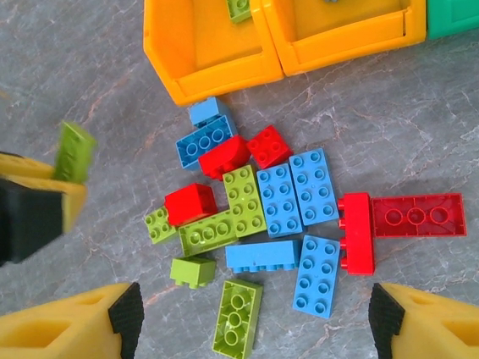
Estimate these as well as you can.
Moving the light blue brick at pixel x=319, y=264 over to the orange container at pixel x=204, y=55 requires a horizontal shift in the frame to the left.
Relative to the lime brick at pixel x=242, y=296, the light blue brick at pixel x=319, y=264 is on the right in the image.
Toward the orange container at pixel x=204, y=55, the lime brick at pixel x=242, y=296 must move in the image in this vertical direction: up.
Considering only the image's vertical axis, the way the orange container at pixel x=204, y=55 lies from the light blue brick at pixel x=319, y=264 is up.
